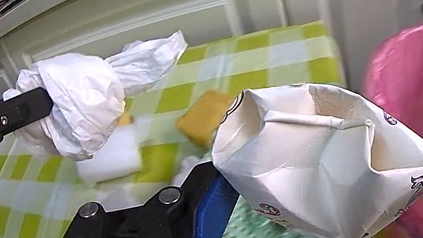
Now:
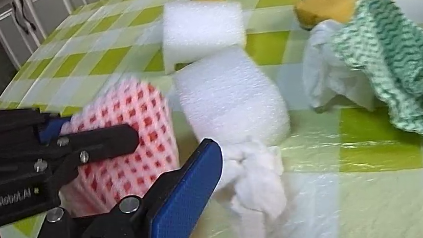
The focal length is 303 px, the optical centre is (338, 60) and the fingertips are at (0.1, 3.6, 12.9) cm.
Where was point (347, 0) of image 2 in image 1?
[219, 113]
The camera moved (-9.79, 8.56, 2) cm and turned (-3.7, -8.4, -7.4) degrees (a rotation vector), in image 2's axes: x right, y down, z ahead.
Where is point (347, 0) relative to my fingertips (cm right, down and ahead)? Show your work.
In image 1: (219, 113)
Lens distortion: too large to triangulate
Estimated depth ≈ 30.6 cm
Right of the camera = (x - centre x) * depth / focal length = (347 - 338) * 30.6 / 303 = 0.9 cm
Down from the camera = (y - centre y) * depth / focal length = (0 - 60) * 30.6 / 303 = -6.1 cm
Offset = (right, down, depth) - fingertips = (0.9, -6.1, 30.6) - (0.1, 3.6, 12.9) = (0.8, -9.7, 17.7) cm
If I closed now, would that point be between the fingertips? no
